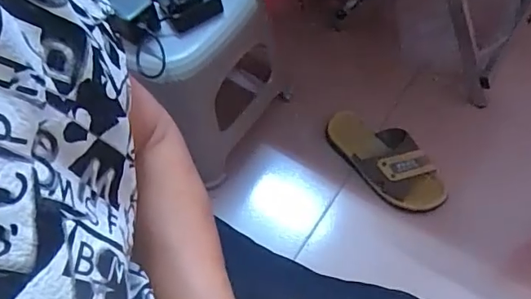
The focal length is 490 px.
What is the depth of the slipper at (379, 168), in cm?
92.4
